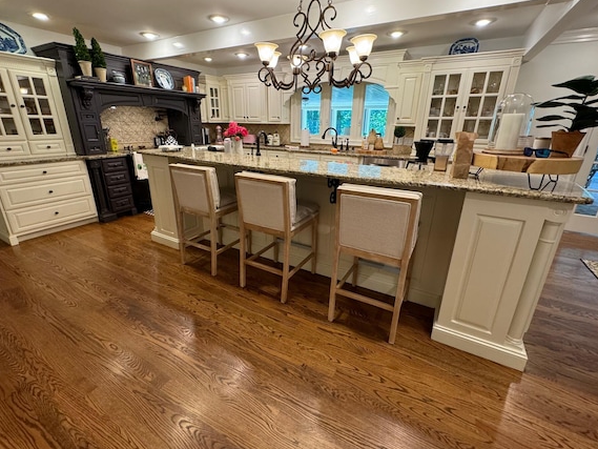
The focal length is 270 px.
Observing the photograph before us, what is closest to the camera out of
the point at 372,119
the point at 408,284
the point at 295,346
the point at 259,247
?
the point at 295,346

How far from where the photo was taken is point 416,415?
4.41 ft

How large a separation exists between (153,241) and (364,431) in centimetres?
275

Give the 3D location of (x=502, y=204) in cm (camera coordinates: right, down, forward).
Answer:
(105, -11, 140)

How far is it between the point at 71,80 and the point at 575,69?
5.99 meters

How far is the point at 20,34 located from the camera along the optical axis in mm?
3213

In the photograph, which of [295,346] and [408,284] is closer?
[295,346]

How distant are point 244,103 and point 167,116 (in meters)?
1.46

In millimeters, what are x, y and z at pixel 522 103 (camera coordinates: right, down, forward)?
(1162, -634, 1388)

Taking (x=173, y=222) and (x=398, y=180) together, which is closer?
(x=398, y=180)

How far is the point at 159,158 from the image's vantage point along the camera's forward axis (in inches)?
104

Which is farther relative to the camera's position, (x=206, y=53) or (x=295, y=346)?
(x=206, y=53)

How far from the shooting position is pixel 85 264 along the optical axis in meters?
2.53

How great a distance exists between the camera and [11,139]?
286 centimetres

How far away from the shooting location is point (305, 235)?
2431 mm

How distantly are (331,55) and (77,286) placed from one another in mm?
2717

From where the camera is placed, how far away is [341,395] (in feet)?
4.67

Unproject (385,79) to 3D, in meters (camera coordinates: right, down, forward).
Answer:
(1.28, -2.17, 3.92)

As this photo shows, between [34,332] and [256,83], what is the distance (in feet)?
15.8

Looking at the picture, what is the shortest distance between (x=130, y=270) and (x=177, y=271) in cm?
42

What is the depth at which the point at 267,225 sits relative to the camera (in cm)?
196

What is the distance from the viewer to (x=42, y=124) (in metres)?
3.08

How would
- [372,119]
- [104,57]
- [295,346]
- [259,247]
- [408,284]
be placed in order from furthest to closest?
[372,119], [104,57], [259,247], [408,284], [295,346]
